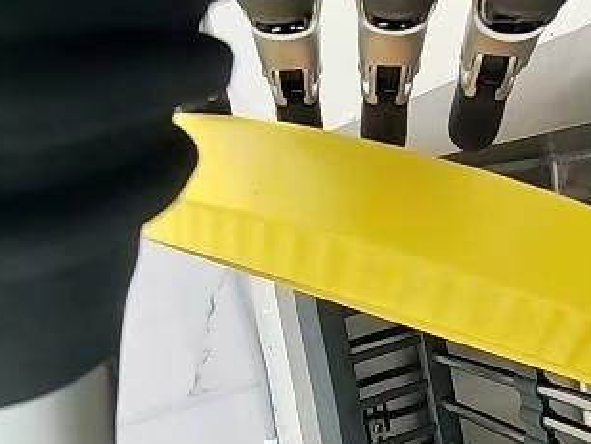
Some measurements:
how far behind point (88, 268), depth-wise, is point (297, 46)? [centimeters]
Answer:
7.1 centimetres
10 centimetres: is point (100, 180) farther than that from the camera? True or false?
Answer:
False
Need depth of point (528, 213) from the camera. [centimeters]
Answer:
11.9 centimetres
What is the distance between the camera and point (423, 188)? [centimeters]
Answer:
12.2 centimetres
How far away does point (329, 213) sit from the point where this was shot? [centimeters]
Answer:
12.3 centimetres
